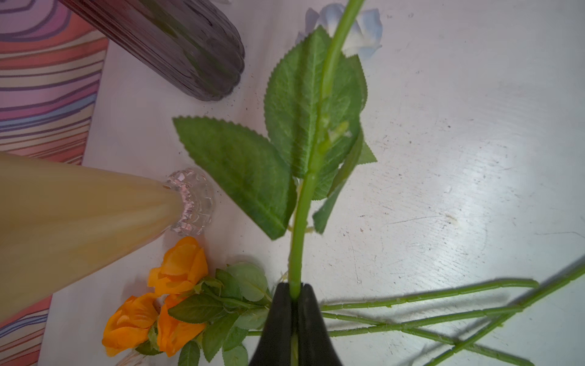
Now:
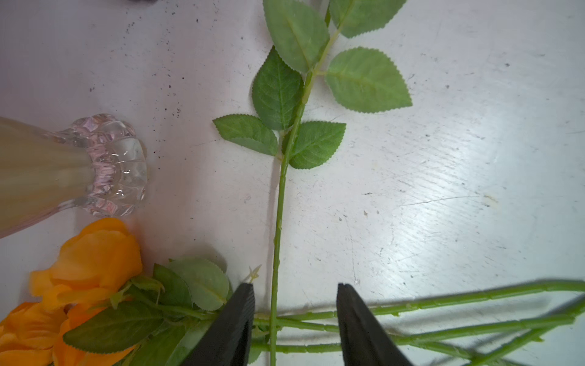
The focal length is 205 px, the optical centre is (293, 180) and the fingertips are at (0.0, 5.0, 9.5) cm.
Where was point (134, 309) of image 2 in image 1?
[205, 299]
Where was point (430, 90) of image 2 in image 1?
[399, 145]
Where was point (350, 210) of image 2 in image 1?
[351, 228]
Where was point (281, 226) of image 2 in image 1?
[303, 241]
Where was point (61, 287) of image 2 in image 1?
[166, 279]
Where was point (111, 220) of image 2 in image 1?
[190, 238]
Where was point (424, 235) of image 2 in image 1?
[405, 246]
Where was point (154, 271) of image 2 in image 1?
[216, 273]
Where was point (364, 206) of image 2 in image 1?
[360, 225]
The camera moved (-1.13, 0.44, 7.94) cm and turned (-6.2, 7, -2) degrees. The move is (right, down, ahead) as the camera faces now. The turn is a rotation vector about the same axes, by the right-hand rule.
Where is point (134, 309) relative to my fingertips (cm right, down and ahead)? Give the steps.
In image 1: (205, 299)
Lens distortion: small
Without the rotation = (205, 299) rotated by (6.2, -7, 2) degrees = (176, 274)
Shift in x = 176 - 134 = 42 px
Pixels from centre = 176 - 293 = -117 px
Depth = (focal length * move right - pixels from centre * move ahead) / shift = (205 * (-1.13) - (-117) * 7.94) / 42 = (-231.65 - (-928.98)) / 42 = 697.33 / 42 = 16.6 cm
Right of the camera ≈ -12.9 cm
Down from the camera ≈ 9.8 cm
Offset = (right, down, depth) - fingertips = (-12.9, 9.8, 16.6) - (0.0, 5.0, 9.5) = (-12.9, 4.8, 7.1) cm
Between the fingers? no
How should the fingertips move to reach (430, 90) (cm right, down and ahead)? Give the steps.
In image 1: (399, 145)
Lens distortion: small
Without the rotation = (399, 145) rotated by (6.2, -7, 2) degrees = (372, 127)
Shift in x = 372 - 430 = -58 px
Pixels from centre = 372 - 293 = 79 px
Depth = (focal length * move right - pixels from centre * move ahead) / shift = (205 * (-1.13) - 79 * 7.94) / (-58) = (-231.65 - 627.26) / (-58) = -858.91 / (-58) = 14.8 cm
Right of the camera ≈ 10.0 cm
Down from the camera ≈ -6.1 cm
Offset = (right, down, depth) - fingertips = (10.0, -6.1, 14.8) - (0.0, 5.0, 9.5) = (10.0, -11.1, 5.3) cm
Between the fingers? no
